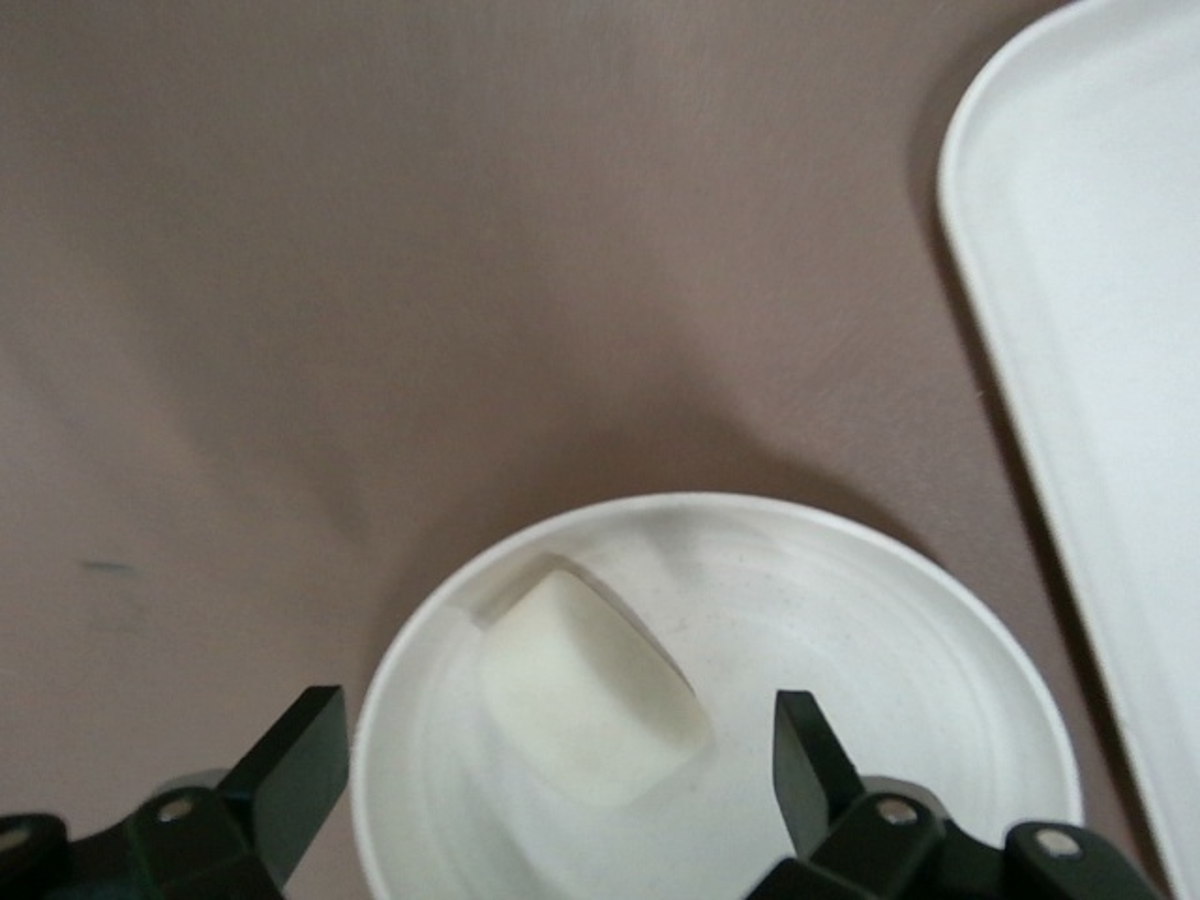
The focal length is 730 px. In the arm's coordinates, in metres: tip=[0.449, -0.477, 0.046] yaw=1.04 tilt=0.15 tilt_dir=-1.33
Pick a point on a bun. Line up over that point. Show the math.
Bun: at (591, 683)
Spot straight below the gripper: (588, 638)
Error right in the image ≈ 0.000 m
Error up in the image ≈ -0.013 m
Image right, in the arm's axes = (cos(yaw), sin(yaw)) = (cos(1.04), sin(1.04)) = (0.506, 0.862)
Image up, in the arm's axes = (-sin(yaw), cos(yaw)) = (-0.862, 0.506)
Move = error right × image right + error up × image up = 0.000 × (0.506, 0.862) + (-0.013) × (-0.862, 0.506) = (0.011, -0.007) m
Goal = tip + move = (0.449, -0.477) + (0.011, -0.007) = (0.460, -0.484) m
Length of the move = √(0.011² + (-0.007)²) = 0.013 m
Lined up before moving (within 0.02 m)? 0.013 < 0.02, so yes
